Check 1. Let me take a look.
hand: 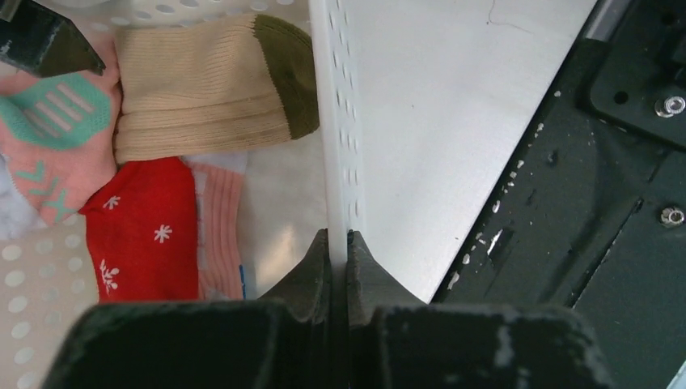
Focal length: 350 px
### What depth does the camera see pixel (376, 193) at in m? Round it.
0.20 m

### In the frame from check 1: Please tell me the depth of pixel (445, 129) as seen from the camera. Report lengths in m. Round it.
0.19 m

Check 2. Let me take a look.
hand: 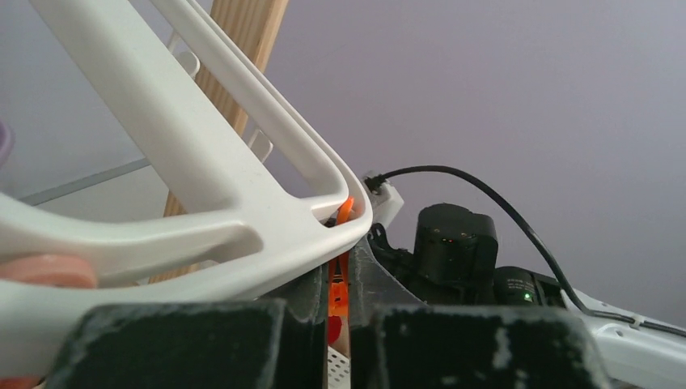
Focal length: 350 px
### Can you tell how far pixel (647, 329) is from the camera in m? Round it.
0.32 m

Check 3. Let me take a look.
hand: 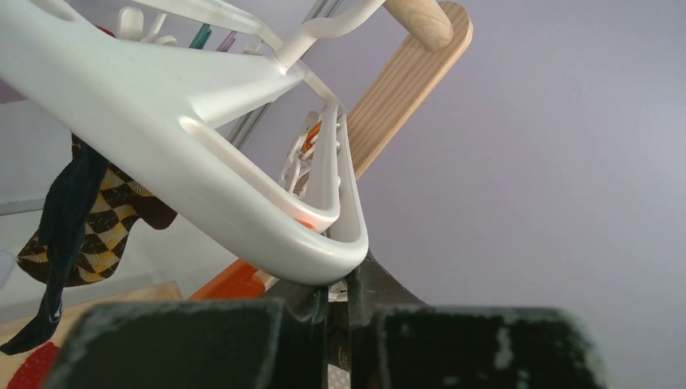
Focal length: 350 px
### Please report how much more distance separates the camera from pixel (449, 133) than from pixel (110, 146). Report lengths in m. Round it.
0.57 m

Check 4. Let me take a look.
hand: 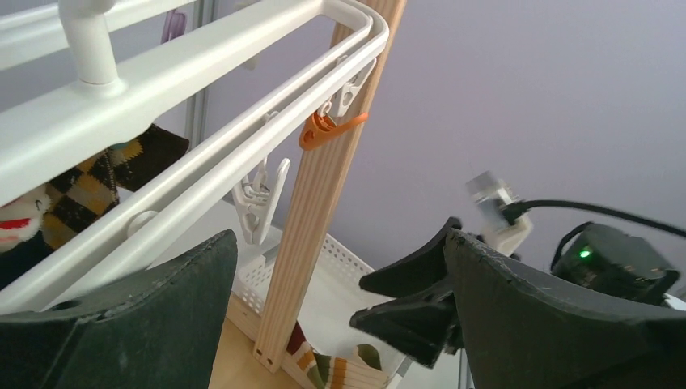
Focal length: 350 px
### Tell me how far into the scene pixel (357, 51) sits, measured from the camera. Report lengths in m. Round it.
0.21 m

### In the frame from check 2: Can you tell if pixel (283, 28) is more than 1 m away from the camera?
no

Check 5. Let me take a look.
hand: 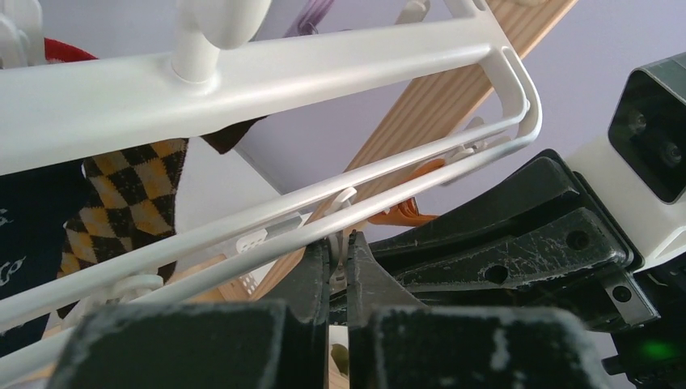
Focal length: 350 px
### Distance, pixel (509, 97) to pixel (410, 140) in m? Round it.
0.09 m

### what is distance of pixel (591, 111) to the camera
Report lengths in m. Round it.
0.50 m

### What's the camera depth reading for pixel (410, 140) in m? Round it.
0.26 m

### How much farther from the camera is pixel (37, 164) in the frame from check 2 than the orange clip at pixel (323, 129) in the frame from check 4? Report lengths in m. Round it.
0.29 m

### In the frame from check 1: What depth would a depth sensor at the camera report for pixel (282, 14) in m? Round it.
0.20 m

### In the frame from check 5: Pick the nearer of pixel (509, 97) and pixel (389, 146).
pixel (509, 97)

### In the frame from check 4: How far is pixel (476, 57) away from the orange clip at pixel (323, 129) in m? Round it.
0.46 m

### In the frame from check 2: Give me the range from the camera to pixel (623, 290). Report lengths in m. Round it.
0.63 m

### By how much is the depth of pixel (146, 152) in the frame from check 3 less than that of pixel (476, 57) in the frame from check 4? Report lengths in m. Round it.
0.49 m

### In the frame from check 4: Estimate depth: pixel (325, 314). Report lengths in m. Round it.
0.65 m

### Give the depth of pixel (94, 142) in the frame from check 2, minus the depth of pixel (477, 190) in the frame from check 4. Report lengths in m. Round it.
0.30 m

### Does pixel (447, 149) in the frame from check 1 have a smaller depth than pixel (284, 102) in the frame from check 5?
no

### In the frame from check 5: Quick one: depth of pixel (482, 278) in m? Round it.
0.14 m

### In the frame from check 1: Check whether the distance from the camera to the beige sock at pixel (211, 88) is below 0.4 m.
yes

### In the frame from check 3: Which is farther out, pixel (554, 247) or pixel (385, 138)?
pixel (554, 247)

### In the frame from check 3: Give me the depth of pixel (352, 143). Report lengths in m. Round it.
0.33 m

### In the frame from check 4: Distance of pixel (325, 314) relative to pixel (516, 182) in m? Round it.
0.43 m

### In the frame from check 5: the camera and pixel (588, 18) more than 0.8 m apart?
no

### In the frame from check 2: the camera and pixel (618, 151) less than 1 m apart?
yes

